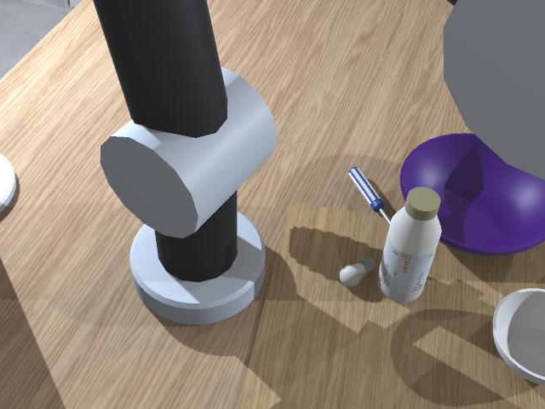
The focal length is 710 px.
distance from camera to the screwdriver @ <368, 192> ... 31.6 inches
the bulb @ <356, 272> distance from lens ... 28.3 inches
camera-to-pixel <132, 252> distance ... 28.1 inches
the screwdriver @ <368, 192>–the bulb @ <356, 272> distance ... 4.7 inches
